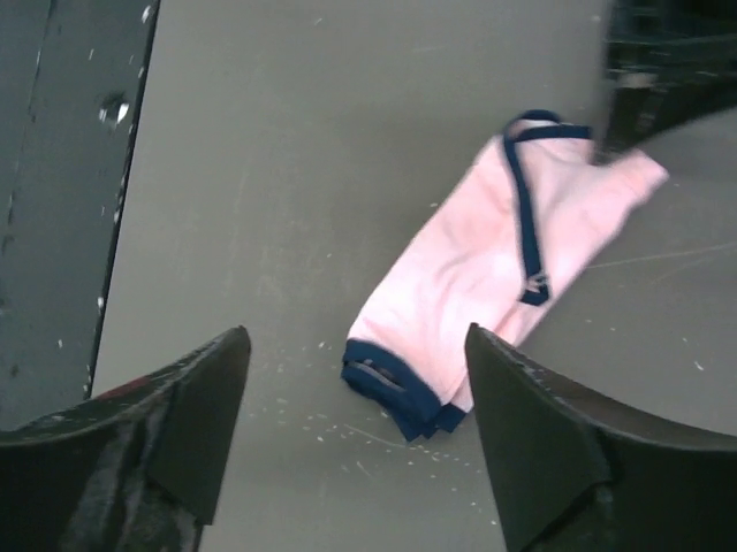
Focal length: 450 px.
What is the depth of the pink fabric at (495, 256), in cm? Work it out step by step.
Actual size ≈ 18.2 cm
Opposite edges: (405, 364), (591, 143)
Size in pixels = √((591 - 405)² + (364 - 143)²) = 289 px
Distance from the camera = focal length × actual size / size in pixels = 450 × 18.2 / 289 = 28.3 cm
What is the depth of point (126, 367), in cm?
27.0
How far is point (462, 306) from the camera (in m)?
0.27
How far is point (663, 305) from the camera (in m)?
0.28
